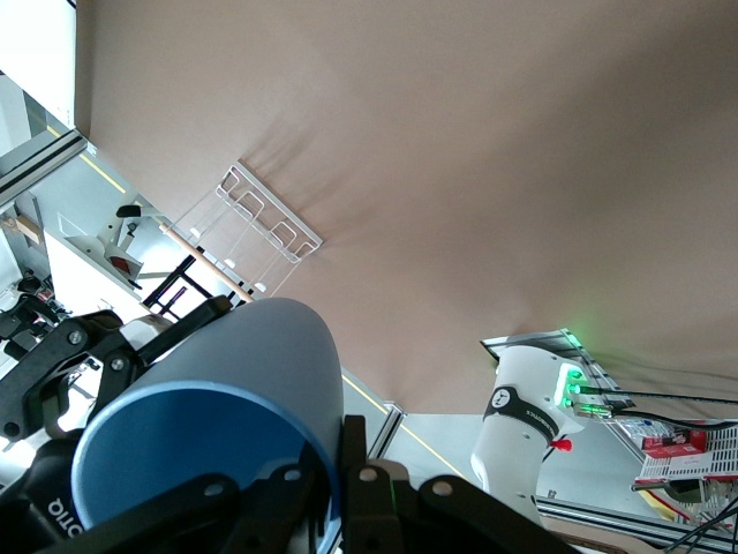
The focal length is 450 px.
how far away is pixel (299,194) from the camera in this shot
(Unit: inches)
32.2
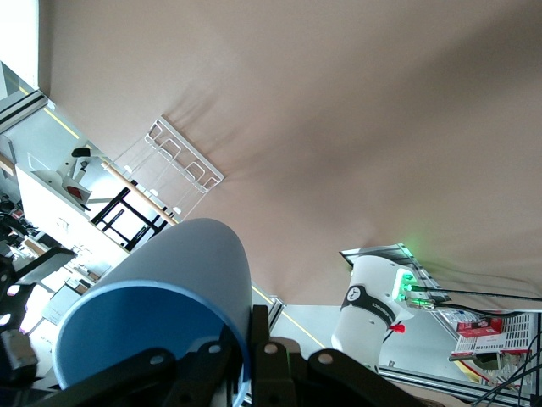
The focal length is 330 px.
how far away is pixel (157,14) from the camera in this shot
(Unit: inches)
23.6
